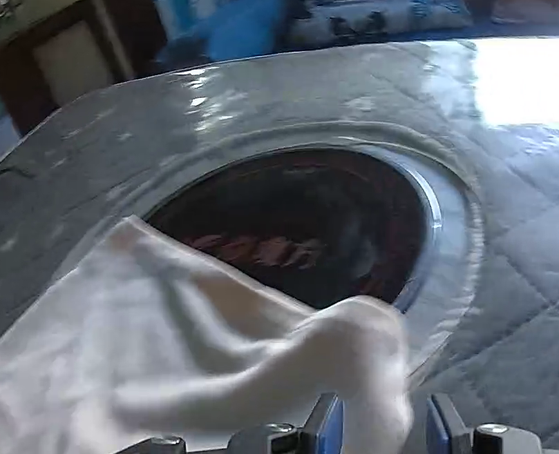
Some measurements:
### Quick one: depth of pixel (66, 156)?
Approximately 59.1 cm.

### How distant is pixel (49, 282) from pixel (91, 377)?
Approximately 13.5 cm.

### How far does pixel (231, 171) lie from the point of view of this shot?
Approximately 40.6 cm.

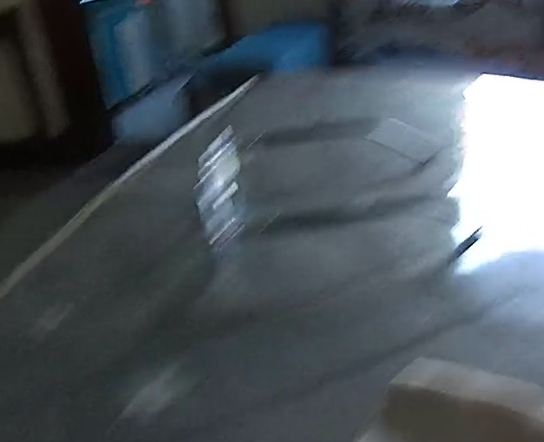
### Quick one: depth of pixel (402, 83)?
Approximately 62.4 cm.

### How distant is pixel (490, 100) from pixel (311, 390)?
Approximately 42.7 cm.

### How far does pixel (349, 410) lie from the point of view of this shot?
Approximately 21.3 cm.

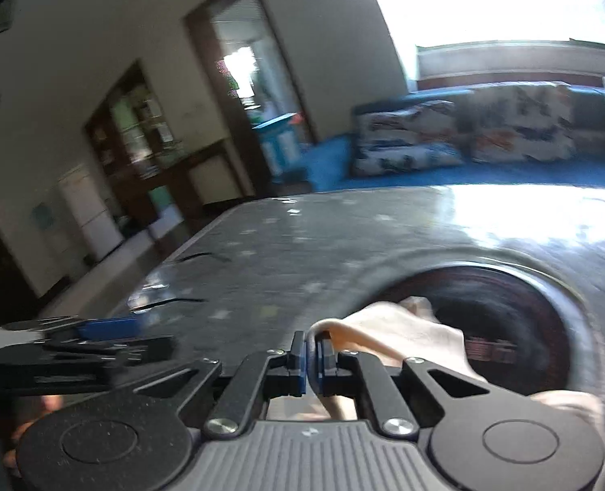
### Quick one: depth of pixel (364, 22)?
Approximately 148.6 cm.

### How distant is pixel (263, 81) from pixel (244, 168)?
Approximately 194.7 cm.

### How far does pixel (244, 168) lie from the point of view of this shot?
Approximately 268.3 cm.

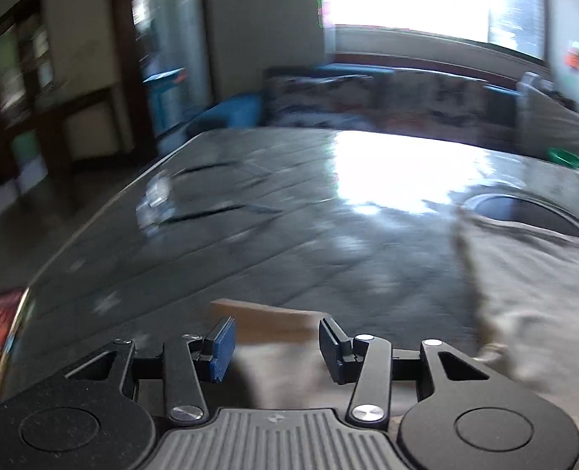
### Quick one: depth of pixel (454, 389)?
Approximately 6.4 cm.

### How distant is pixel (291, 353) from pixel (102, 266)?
Approximately 22.0 cm.

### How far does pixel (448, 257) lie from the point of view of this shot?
Approximately 27.2 cm.

